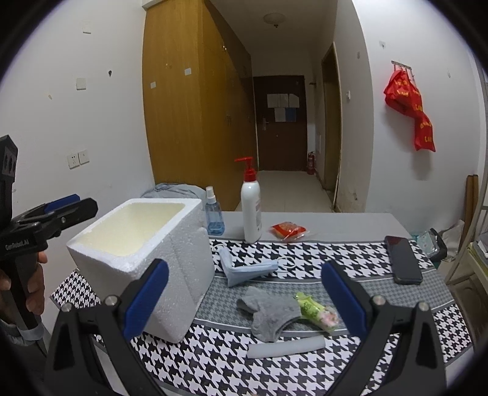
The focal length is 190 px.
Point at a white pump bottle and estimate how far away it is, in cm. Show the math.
Location: (252, 210)
Edge pixels: (245, 157), (255, 242)
Size in the image = √((255 − 245)² + (242 − 157)²) = 86 px
Real size ≈ 20.1 cm
Depth = focal length × real size / size in the image = 190 × 20.1 / 86 = 44.4 cm
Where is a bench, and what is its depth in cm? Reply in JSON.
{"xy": [335, 225], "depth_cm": 48.2}
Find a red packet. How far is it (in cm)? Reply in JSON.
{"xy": [288, 230], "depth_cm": 44.6}
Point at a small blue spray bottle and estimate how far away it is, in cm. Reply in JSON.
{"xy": [213, 218], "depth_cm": 47.8}
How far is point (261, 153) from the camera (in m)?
3.874
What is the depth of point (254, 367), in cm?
18.0
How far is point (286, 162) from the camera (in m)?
3.838
